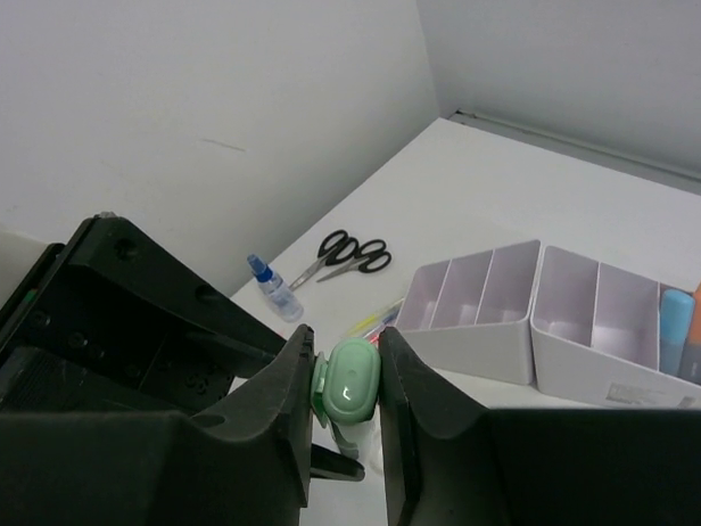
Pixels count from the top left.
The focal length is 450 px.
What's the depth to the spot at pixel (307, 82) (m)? 0.739 metres.
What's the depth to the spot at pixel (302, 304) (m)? 0.654 metres.
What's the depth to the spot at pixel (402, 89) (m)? 0.869 metres.
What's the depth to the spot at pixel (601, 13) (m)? 0.575 metres.
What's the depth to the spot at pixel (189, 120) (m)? 0.650 metres.
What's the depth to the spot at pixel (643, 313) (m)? 0.429 metres.
